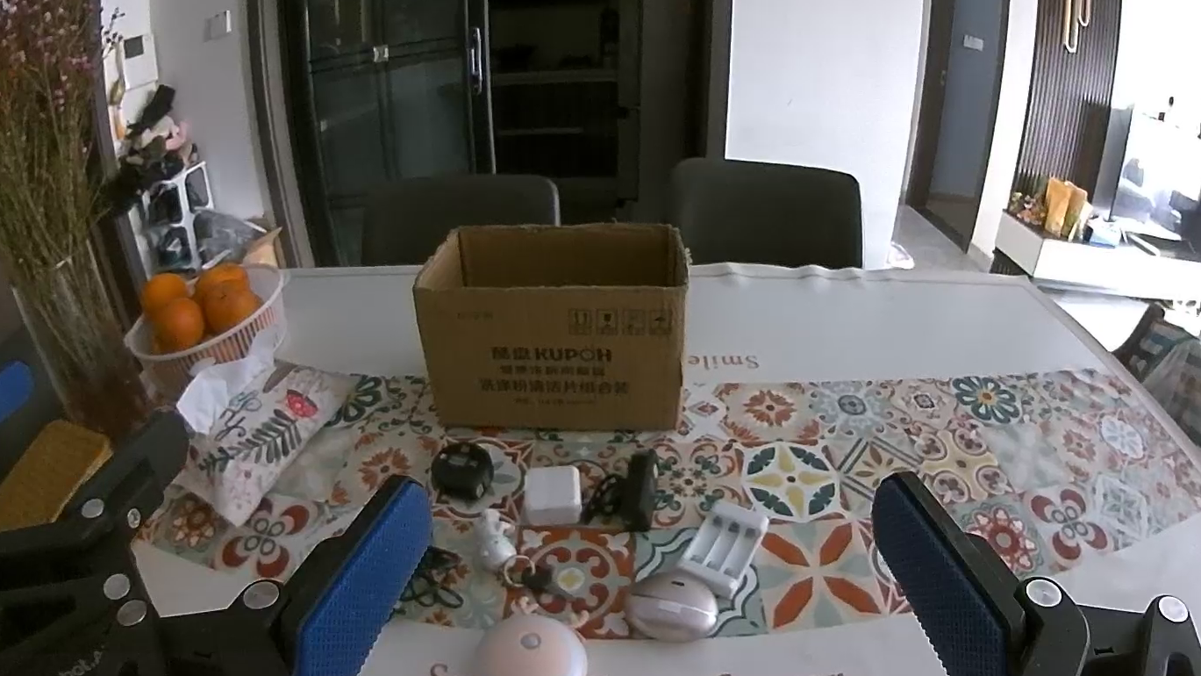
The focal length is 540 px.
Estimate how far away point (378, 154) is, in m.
1.630
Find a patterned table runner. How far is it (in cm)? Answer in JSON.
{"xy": [905, 449], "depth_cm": 48.0}
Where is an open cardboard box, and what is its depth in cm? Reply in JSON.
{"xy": [554, 334], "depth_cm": 43.9}
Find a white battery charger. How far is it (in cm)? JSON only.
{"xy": [723, 545], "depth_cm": 38.6}
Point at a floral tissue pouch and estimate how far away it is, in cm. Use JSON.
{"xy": [260, 435], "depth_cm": 39.7}
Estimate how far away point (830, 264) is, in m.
0.967
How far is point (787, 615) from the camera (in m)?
0.337
